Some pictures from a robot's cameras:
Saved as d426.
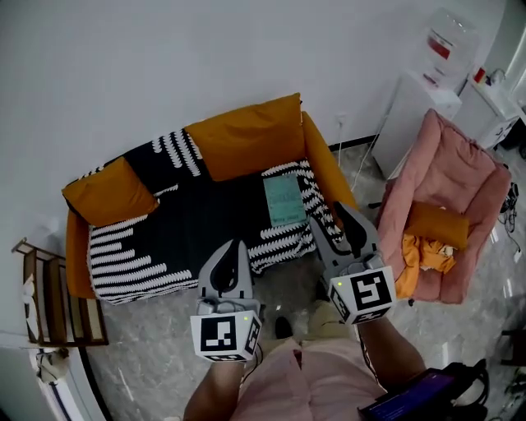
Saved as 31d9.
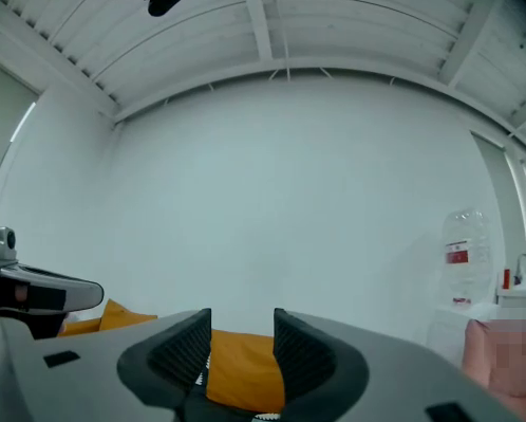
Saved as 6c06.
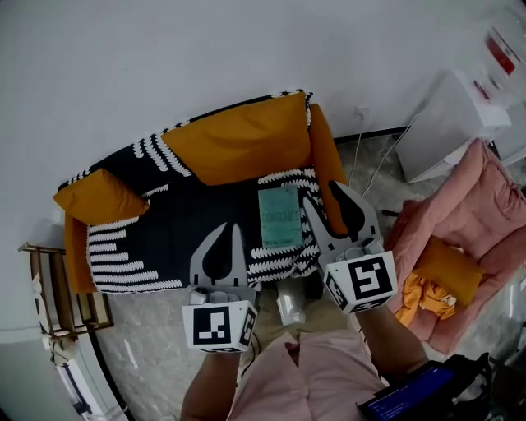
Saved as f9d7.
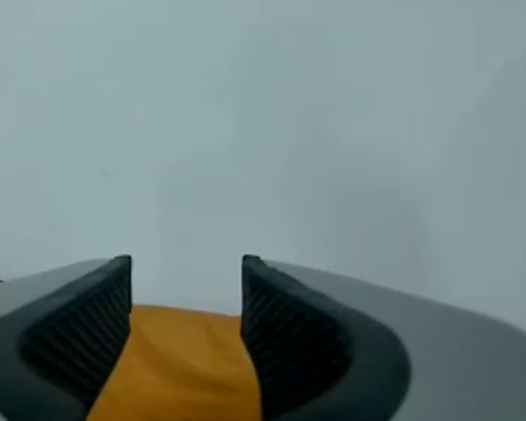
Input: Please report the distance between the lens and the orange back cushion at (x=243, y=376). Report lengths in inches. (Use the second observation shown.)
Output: 17.1 inches
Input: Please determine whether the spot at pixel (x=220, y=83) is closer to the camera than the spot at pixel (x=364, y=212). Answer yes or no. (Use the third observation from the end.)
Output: No
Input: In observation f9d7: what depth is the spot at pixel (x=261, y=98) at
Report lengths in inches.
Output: 21.1 inches
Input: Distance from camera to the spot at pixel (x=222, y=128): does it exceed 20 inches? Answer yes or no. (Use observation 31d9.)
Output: Yes
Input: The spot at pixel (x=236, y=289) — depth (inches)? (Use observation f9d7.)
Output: 24.6 inches
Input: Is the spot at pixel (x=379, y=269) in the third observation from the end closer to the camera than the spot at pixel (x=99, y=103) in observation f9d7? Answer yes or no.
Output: No
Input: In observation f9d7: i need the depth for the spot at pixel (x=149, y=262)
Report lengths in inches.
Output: 25.0 inches
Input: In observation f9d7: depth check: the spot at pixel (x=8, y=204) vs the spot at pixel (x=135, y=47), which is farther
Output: The spot at pixel (x=8, y=204)
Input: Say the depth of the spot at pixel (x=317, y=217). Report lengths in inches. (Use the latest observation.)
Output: 22.7 inches
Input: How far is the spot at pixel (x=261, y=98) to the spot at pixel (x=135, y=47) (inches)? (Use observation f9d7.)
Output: 12.9 inches
